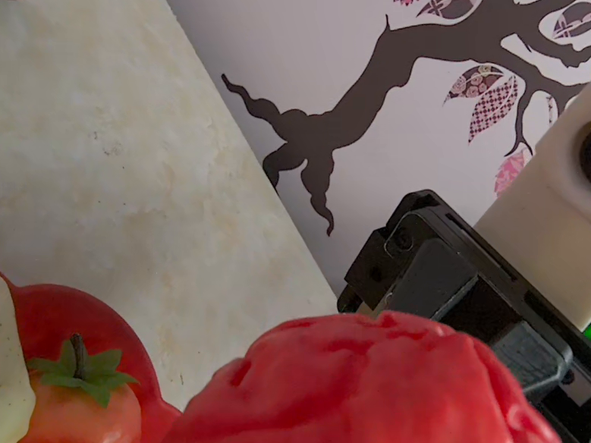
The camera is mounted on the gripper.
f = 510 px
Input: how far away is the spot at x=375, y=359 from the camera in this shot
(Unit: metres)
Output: About 0.070 metres
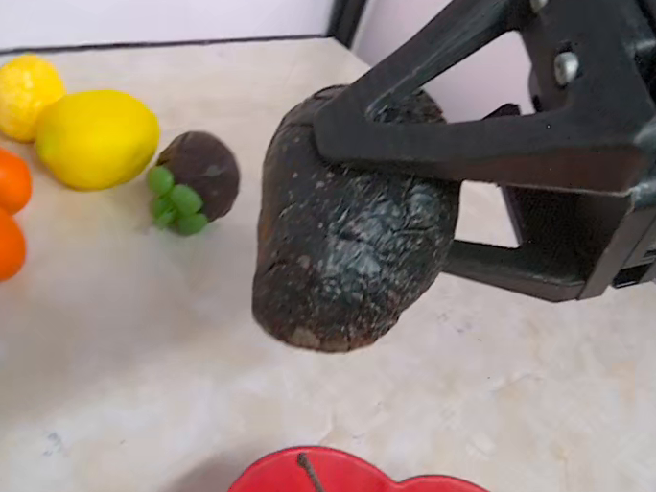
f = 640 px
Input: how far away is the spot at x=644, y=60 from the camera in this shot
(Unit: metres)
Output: About 0.151 metres
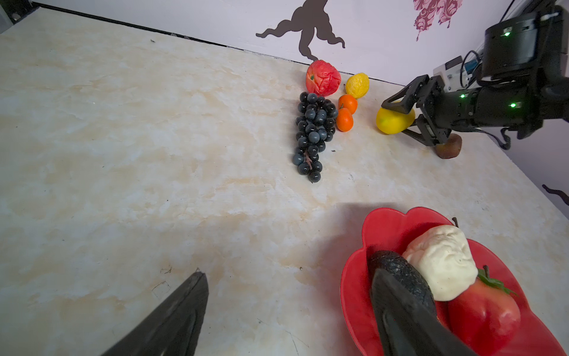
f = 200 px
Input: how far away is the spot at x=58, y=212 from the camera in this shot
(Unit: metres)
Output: About 0.200 metres
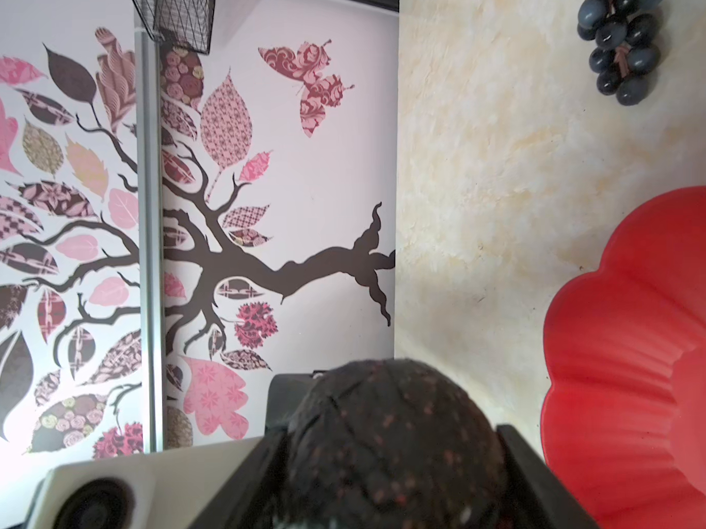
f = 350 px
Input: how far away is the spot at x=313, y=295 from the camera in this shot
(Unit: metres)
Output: About 0.724 metres
